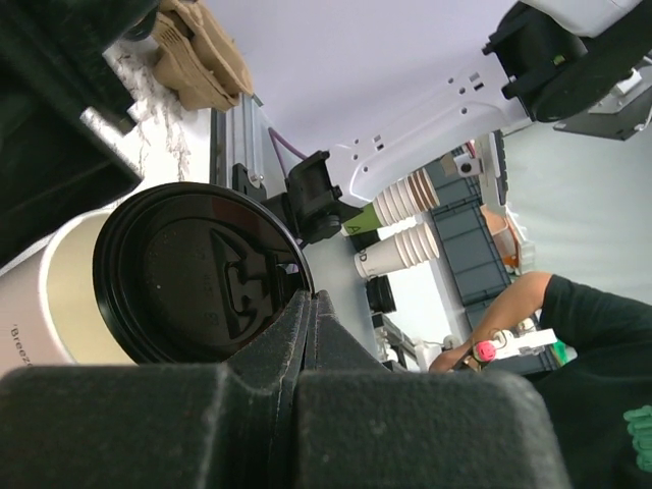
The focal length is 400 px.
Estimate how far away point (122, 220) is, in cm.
15.8
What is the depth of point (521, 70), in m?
0.339
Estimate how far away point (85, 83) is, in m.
0.143
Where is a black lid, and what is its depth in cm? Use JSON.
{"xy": [198, 269], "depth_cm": 17.2}
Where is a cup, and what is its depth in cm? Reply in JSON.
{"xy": [411, 247], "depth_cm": 87.8}
